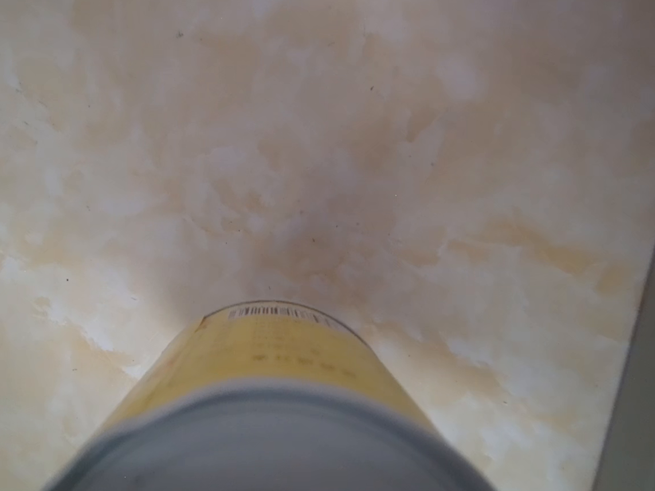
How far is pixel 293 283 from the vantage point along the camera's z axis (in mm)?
151

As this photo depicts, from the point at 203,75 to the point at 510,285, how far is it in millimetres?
138

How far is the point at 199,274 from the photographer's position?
0.150 m

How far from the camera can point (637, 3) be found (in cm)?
15.5

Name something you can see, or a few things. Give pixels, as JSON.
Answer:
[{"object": "yellow can", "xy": [258, 474]}]

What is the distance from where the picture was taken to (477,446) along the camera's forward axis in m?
0.154

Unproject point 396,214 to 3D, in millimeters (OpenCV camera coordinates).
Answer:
(24, -11, 152)

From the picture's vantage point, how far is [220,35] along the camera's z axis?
14.9cm

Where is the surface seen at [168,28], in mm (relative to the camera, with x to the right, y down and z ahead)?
(-64, -80, 148)

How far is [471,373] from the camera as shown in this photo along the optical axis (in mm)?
154

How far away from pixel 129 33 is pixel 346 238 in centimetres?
11.6

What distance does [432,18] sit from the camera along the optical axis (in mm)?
152

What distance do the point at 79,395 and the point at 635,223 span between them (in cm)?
22.3

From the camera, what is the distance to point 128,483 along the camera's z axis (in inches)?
2.11

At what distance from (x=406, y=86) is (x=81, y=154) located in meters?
0.131
